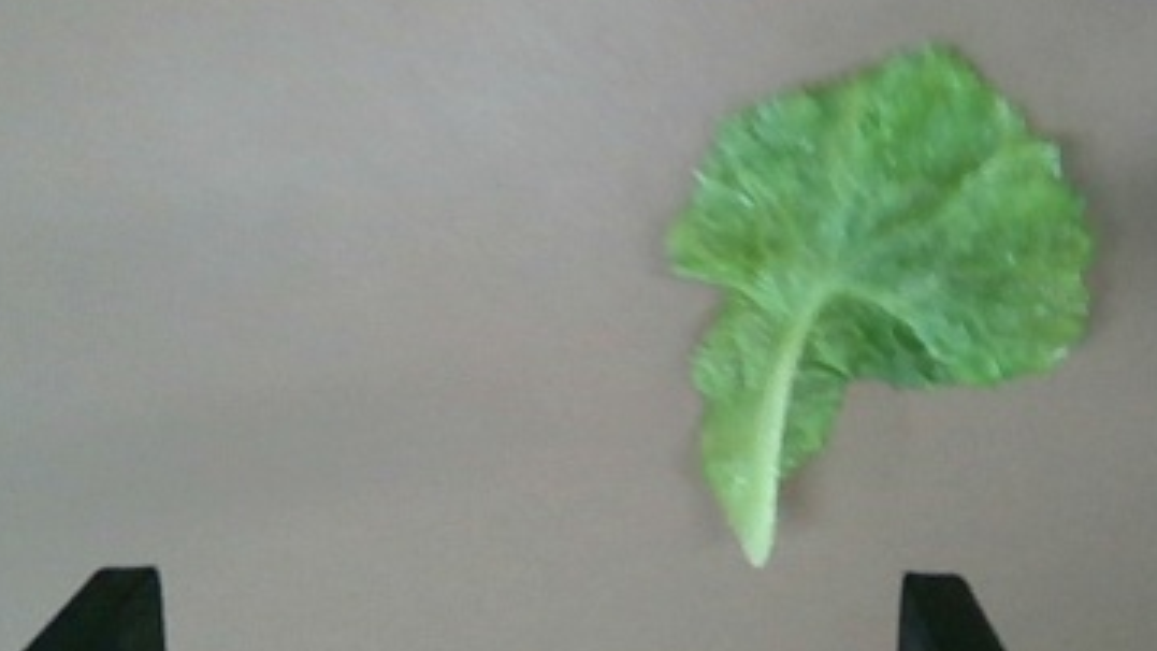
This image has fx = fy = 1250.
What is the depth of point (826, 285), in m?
0.40
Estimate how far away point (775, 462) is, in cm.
40.8
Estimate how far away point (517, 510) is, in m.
0.45
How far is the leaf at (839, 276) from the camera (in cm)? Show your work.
True size ≈ 13.7 cm
Opposite edges: (694, 375), (1040, 139)
Size in the image = √((1040 − 694)² + (375 − 139)²) = 419 px
Depth = focal length × true size / size in the image = 1250 × 13.7 / 419 = 40.9 cm
